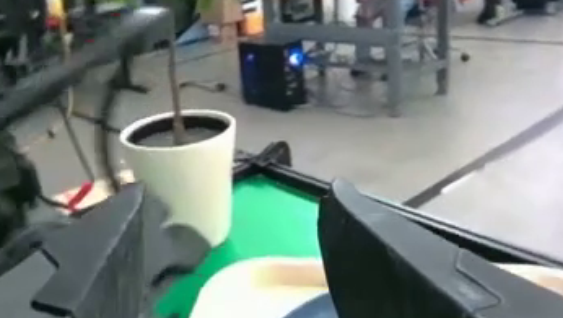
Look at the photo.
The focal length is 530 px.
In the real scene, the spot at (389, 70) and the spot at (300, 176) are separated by 9.9 feet, point to point.
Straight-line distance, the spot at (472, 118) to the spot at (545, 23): 9.2 feet.
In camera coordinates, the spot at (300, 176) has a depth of 2.5 feet.
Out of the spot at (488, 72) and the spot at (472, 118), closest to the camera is the spot at (472, 118).
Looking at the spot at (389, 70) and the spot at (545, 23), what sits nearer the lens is the spot at (389, 70).
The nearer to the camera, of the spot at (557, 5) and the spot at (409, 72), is the spot at (409, 72).
